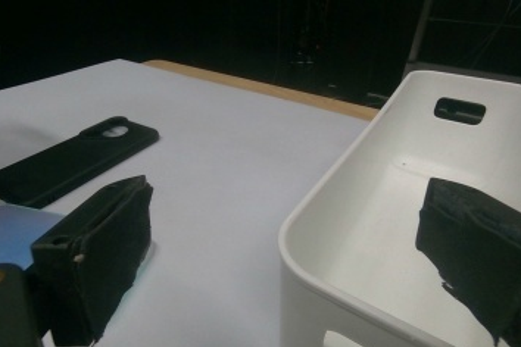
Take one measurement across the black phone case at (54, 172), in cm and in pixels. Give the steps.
Physical size ~ 16.0 cm
Edges: (0, 198), (149, 128)
Apparent size = sqrt((149 - 0)**2 + (198 - 128)**2) = 165 px
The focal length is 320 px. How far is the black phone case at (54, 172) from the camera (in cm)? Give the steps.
Distance from the camera = focal length * physical size / apparent size = 320 * 16.0 / 165 = 31.0 cm
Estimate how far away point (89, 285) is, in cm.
6.7
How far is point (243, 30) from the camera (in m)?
1.527
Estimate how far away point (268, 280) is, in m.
0.216
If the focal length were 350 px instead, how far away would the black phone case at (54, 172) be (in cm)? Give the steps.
Distance from the camera = focal length * physical size / apparent size = 350 * 16.0 / 165 = 33.9 cm
